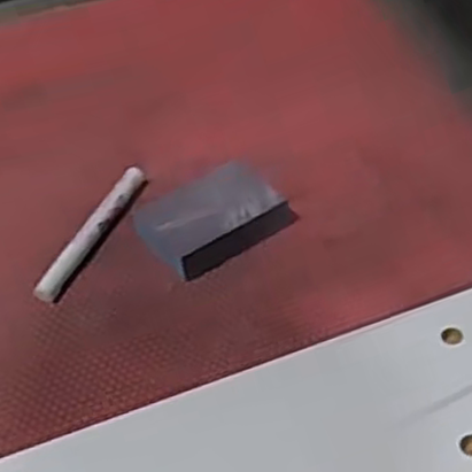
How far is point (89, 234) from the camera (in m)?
0.642
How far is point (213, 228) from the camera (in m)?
0.636
